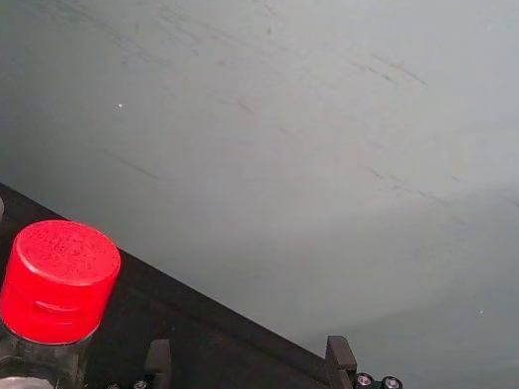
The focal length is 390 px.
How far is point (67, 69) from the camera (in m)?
0.655
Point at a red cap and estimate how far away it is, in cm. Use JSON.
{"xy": [62, 266], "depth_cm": 9.9}
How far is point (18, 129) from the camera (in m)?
0.718
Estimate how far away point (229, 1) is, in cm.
56.0
